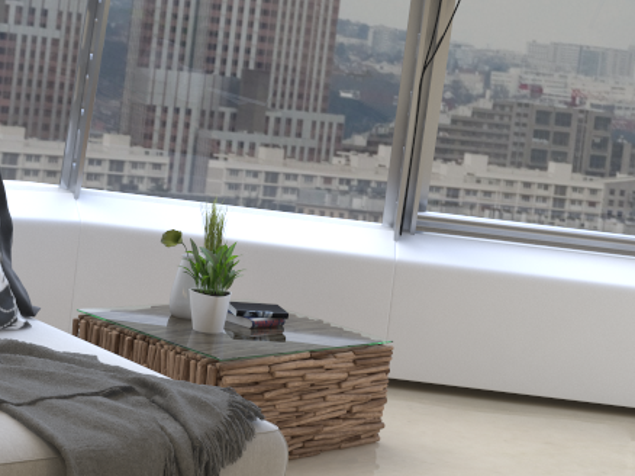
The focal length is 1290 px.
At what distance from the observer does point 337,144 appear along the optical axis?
660cm

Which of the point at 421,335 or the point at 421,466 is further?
the point at 421,335

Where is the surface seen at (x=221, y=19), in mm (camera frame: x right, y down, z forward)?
(-484, -1092, 6377)

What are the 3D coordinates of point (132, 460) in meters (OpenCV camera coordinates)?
(-0.48, 0.58, 3.42)

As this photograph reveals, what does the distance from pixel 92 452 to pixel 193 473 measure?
1.04 feet

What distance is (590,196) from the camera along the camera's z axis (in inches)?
261

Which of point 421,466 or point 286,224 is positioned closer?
point 421,466

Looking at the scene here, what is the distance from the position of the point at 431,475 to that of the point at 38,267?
7.44ft

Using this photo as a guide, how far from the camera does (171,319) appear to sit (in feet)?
17.1

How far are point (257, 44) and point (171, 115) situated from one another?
59cm

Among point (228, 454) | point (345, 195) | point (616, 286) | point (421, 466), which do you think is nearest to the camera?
point (228, 454)

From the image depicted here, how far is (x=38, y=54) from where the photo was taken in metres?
6.36

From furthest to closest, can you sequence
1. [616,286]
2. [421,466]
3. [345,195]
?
[345,195] → [616,286] → [421,466]

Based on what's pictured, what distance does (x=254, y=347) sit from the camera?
4.89 meters

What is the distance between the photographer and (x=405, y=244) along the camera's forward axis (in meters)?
6.41

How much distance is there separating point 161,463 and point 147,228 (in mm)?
2897

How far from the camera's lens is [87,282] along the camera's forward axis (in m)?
6.30

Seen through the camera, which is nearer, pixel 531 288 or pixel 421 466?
pixel 421 466

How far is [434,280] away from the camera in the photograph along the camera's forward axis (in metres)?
6.26

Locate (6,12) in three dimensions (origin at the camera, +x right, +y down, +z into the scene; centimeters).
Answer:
(-151, -110, 619)

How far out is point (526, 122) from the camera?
21.3 feet

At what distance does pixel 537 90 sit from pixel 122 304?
2.31m

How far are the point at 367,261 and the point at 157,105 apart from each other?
53.8 inches
